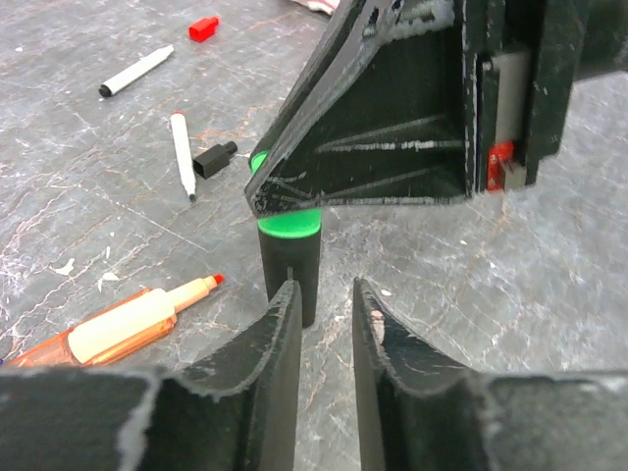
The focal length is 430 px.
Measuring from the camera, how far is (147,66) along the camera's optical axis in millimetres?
358

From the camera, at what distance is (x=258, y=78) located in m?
0.375

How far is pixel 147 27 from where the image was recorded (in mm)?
403

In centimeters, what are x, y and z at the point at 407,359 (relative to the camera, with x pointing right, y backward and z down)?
(1.8, -8.0, 2.4)

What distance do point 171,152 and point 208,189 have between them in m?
0.046

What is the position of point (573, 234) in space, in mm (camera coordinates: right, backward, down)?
(192, -303, -1)

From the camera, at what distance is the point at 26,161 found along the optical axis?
0.943ft

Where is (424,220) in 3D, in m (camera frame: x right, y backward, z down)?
(0.078, -0.295, -0.011)

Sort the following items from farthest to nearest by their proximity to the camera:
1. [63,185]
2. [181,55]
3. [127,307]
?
[181,55] → [63,185] → [127,307]

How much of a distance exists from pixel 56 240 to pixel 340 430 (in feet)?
0.633

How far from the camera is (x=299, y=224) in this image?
0.582 feet

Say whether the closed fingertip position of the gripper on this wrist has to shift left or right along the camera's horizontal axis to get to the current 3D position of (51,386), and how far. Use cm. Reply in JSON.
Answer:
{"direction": "left", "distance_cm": 2.6}

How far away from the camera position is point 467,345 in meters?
0.240

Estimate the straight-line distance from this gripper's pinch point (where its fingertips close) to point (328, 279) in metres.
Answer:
0.108

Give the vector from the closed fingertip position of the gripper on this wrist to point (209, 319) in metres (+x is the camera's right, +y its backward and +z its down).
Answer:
(-0.062, -0.084, 0.027)

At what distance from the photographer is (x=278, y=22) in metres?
0.439

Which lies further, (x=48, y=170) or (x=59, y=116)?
(x=59, y=116)

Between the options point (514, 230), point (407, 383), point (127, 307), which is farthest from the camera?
point (514, 230)

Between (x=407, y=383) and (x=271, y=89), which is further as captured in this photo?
(x=271, y=89)

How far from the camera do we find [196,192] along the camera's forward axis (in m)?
0.288

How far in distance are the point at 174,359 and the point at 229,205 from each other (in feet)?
0.349

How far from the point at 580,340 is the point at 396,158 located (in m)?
0.193

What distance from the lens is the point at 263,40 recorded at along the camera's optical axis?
0.414 m

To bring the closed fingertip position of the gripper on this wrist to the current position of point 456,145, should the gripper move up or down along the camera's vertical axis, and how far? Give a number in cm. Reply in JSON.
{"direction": "up", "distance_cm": 4.7}

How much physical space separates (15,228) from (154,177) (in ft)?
0.277

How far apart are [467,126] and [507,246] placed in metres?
0.196
